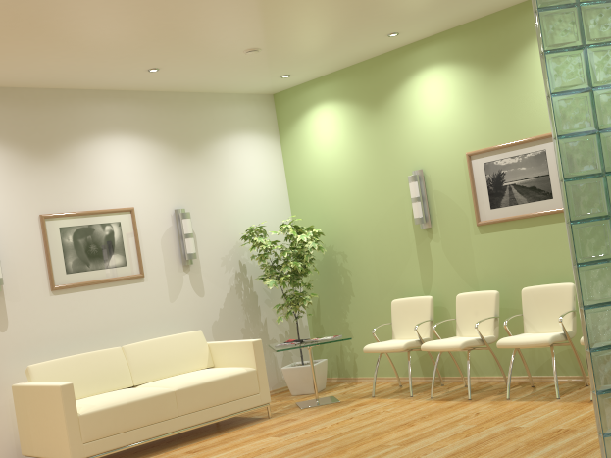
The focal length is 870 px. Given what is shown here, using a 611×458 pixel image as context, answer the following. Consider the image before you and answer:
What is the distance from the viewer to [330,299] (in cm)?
969

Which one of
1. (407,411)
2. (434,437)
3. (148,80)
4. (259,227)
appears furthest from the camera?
(259,227)

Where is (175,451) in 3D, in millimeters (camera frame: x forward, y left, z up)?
(7170, 1084, -1851)

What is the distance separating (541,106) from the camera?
300 inches

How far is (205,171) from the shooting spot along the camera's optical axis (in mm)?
9255

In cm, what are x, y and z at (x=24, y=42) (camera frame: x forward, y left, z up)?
(660, 212, 140)

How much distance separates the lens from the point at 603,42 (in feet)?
13.4

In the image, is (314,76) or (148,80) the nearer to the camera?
(148,80)

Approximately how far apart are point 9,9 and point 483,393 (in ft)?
16.2

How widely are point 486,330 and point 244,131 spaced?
3.57 m

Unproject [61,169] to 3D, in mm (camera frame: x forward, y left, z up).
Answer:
(8108, 2271, 555)

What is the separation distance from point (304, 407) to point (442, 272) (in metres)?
1.89

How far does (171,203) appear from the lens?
350 inches

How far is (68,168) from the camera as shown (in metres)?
8.16

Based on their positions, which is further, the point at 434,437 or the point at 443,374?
the point at 443,374

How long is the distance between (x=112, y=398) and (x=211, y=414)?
929 mm

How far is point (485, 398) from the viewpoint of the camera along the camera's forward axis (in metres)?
7.42

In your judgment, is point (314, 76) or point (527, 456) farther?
point (314, 76)

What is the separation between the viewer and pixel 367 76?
902 centimetres

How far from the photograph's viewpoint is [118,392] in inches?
294

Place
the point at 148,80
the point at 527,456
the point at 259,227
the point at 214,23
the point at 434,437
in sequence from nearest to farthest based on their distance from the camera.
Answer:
the point at 527,456, the point at 434,437, the point at 214,23, the point at 148,80, the point at 259,227

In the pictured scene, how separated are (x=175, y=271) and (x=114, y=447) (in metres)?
2.32

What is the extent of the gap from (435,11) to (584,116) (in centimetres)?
372
